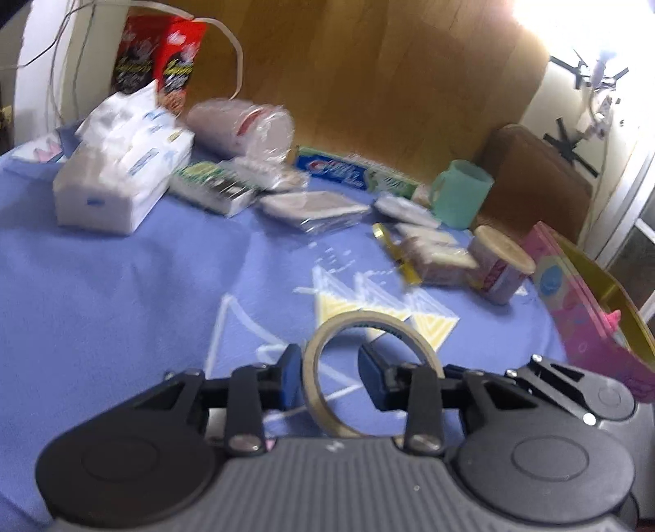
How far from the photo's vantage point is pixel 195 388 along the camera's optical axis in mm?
81

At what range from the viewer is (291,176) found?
323 millimetres

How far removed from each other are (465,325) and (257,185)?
245mm

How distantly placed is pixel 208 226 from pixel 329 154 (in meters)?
0.26

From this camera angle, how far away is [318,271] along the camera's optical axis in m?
0.25

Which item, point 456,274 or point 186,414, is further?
point 456,274

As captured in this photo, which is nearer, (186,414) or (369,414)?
(186,414)

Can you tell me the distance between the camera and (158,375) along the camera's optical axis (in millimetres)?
135

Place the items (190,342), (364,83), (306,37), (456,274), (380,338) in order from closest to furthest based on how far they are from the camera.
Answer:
(190,342), (380,338), (456,274), (306,37), (364,83)

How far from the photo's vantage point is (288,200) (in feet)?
0.99

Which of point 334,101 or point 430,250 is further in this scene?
point 334,101

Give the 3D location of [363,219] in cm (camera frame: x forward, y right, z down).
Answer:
(36.2, 3.6, -7.2)

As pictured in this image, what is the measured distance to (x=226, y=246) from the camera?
233 mm

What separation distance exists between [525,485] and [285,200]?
297 millimetres

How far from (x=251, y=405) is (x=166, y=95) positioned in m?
0.39

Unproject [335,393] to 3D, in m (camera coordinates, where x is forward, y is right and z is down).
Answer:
(0.167, 0.001, 0.067)

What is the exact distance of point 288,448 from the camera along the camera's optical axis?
0.06m

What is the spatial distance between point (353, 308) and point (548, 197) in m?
0.58

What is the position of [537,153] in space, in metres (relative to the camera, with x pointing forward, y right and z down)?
(0.484, 0.418, -0.259)

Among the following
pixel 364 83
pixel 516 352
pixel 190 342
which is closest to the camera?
pixel 190 342

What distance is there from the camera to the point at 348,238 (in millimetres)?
314

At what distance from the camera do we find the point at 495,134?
48.6 cm

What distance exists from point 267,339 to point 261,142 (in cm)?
27.4
